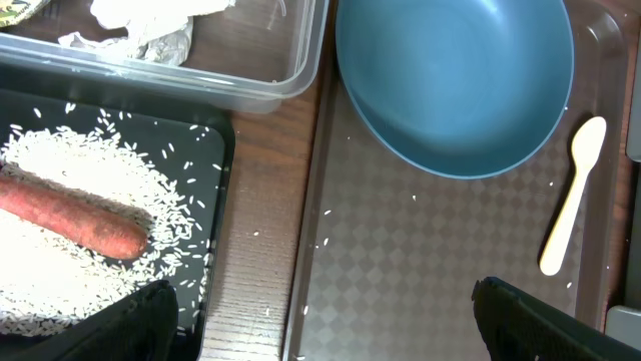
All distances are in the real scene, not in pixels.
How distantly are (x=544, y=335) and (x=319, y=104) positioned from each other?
0.758ft

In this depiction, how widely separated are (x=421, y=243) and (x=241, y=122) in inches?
7.26

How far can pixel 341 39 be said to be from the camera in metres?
0.243

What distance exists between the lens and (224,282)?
255 millimetres

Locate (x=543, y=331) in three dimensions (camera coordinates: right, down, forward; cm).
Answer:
(4.6, 3.2, 6.8)

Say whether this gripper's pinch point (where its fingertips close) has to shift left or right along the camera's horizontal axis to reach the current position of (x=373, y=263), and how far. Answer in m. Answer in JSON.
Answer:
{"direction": "right", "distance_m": 0.044}

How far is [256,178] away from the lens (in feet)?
0.857

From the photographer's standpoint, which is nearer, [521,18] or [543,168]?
[521,18]

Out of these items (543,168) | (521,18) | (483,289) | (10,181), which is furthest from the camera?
(543,168)

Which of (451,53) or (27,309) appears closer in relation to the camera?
(27,309)

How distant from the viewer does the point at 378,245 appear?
0.917 ft

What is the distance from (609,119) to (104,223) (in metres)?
0.457

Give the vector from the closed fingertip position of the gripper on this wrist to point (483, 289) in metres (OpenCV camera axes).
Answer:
(0.047, -0.003, -0.002)

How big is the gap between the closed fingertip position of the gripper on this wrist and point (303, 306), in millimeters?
184

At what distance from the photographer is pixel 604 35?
32.8 cm

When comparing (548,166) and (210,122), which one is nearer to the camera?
(210,122)

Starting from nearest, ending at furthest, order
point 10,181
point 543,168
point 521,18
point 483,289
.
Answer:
point 483,289 < point 10,181 < point 521,18 < point 543,168

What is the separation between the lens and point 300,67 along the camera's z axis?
0.170 m

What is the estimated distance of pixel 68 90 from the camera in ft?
0.747

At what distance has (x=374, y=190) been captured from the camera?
0.916ft

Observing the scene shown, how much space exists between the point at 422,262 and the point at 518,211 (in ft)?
0.359

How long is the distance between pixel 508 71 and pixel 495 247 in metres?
0.162

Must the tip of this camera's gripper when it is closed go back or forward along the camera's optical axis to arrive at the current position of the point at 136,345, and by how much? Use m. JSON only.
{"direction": "back", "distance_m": 0.017}

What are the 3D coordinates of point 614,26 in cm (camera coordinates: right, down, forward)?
(29.1, -15.4, 32.2)

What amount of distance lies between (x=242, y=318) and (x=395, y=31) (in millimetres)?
271

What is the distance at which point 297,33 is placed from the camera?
0.875 feet

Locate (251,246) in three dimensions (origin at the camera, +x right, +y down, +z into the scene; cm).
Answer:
(-5.7, 5.2, 26.0)
